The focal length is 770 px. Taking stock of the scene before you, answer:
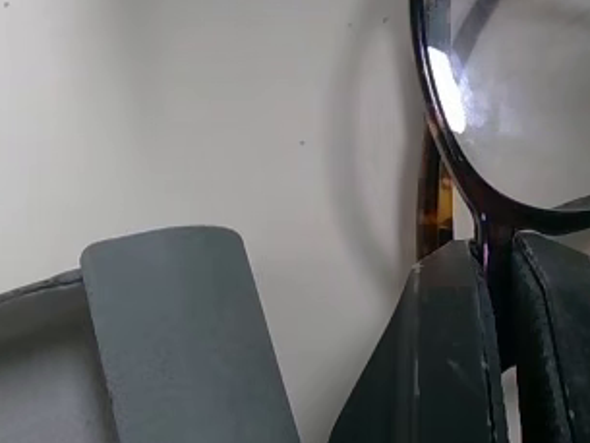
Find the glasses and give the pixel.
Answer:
(567, 59)

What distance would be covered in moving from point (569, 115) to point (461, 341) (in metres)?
0.064

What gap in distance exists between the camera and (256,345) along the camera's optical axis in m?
0.120

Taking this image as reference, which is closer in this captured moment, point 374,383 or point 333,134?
point 374,383

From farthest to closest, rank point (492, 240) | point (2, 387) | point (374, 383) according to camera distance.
point (2, 387) > point (492, 240) > point (374, 383)

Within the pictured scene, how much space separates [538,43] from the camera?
0.124 metres

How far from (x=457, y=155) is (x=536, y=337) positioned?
5.0 centimetres

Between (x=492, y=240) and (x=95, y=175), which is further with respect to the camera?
(x=95, y=175)

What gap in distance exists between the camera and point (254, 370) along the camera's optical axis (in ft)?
0.376

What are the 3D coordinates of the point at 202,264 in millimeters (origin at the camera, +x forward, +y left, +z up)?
(124, 14, -7)

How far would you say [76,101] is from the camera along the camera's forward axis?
0.154 meters

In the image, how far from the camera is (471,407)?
6.5cm

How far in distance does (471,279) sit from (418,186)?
0.050 metres

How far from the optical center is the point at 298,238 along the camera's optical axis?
13.6 cm

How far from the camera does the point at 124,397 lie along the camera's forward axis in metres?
0.104

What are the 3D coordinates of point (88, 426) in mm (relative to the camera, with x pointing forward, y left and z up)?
(132, 33, -33)

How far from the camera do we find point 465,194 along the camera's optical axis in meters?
0.111

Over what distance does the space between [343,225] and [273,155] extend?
0.062ft
